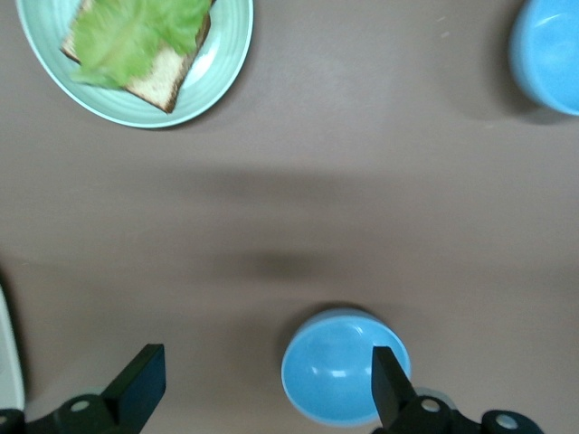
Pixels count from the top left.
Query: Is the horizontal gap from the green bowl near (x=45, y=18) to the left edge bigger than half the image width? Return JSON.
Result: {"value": "no"}
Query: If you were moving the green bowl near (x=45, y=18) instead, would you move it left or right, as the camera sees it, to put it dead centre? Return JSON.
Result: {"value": "right"}
